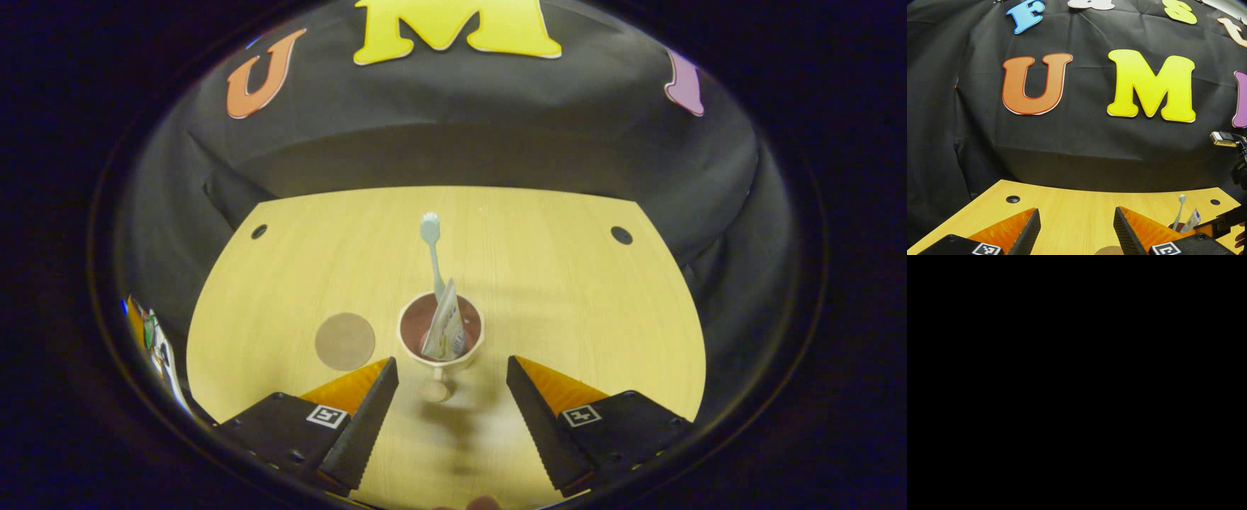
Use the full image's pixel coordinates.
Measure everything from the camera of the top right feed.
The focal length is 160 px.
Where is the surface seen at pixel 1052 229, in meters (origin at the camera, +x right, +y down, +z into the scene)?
(-0.070, 0.310, 0.349)

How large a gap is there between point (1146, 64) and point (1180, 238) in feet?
1.97

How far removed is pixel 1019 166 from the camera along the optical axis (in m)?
0.61

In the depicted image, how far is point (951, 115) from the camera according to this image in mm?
569

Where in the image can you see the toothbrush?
(1182, 201)

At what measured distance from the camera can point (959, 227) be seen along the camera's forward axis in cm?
26.7

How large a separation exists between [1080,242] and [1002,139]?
514mm

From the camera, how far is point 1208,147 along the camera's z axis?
502 mm

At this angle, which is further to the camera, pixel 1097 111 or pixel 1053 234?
pixel 1097 111

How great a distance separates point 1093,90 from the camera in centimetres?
55.5

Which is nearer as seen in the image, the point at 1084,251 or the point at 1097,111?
the point at 1084,251

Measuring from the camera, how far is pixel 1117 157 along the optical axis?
568mm

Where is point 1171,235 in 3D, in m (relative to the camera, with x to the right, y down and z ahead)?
(0.064, 0.079, 0.070)

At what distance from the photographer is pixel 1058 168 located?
59.8 centimetres

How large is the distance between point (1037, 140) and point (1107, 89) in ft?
1.10

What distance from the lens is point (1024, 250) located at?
74mm

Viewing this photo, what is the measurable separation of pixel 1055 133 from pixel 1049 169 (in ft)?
0.53

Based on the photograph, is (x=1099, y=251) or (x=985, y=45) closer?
(x=1099, y=251)
